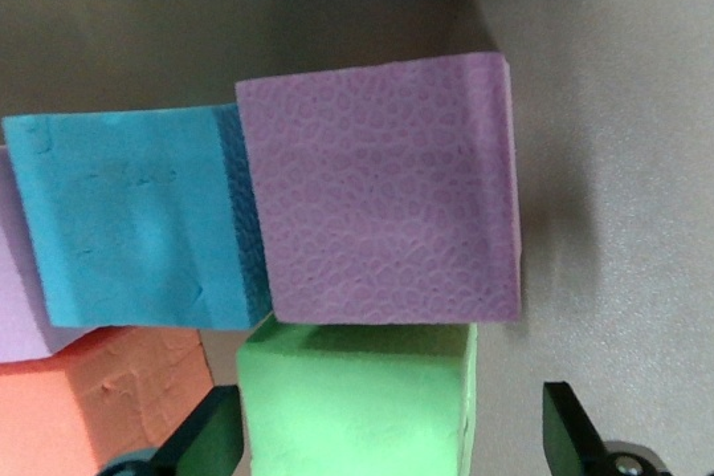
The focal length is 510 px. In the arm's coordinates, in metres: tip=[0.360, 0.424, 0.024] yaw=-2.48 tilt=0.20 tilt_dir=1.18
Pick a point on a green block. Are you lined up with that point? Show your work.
Green block: at (358, 423)
Where the gripper would land: (393, 391)
Gap right in the image ≈ -0.001 m
Gap up in the image ≈ 0.010 m, after correcting for the viewing angle (in raw pixels, the point is below the landing spot)
Image right, in the arm's axes = (cos(yaw), sin(yaw)) = (cos(-2.48), sin(-2.48)) = (-0.789, -0.614)
Image up, in the arm's axes = (-sin(yaw), cos(yaw)) = (0.614, -0.789)
Move = gap right × image right + gap up × image up = -0.001 × (-0.789, -0.614) + 0.010 × (0.614, -0.789) = (0.007, -0.007) m
Goal = tip + move = (0.360, 0.424) + (0.007, -0.007) = (0.367, 0.417) m
Length of the move = √(0.007² + (-0.007)²) = 0.010 m
Lined up (within 0.02 m)? 0.010 < 0.02, so yes
